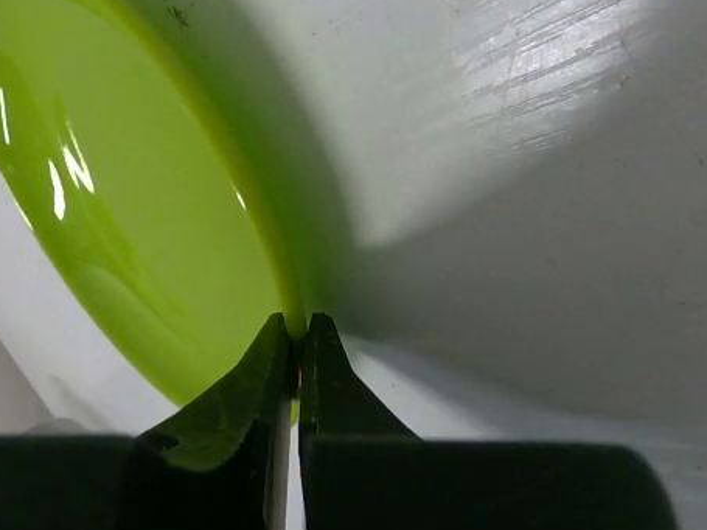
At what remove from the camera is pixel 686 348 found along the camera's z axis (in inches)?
3.40

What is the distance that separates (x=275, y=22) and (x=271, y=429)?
7.0 centimetres

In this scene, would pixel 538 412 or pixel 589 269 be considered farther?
pixel 538 412

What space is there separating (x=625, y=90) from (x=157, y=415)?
292 mm

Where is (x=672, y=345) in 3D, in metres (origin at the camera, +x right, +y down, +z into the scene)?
(0.045, 0.011, 0.087)

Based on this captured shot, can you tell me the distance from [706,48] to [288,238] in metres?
0.09

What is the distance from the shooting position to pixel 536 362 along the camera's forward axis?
10.8 cm

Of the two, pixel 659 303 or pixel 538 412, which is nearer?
pixel 659 303

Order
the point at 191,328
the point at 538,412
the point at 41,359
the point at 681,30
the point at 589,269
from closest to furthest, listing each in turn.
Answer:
1. the point at 681,30
2. the point at 589,269
3. the point at 538,412
4. the point at 191,328
5. the point at 41,359

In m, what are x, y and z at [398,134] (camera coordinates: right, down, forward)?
(0.007, -0.022, 0.102)

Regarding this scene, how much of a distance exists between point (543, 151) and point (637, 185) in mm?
13

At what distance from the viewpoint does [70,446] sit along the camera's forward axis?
3.3cm

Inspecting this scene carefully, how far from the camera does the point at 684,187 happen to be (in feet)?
0.24

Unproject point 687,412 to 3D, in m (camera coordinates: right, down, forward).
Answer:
(0.049, 0.022, 0.092)

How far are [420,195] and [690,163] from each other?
44 mm

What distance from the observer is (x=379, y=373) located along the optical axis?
0.15 metres

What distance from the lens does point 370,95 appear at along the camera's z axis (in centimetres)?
10.1

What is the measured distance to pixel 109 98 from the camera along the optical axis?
0.510ft

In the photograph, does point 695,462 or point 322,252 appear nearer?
point 695,462

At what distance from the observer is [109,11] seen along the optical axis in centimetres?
11.8

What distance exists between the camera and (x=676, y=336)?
86mm

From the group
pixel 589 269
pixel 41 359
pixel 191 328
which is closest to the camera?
pixel 589 269

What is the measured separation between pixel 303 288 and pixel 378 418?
6.8 cm
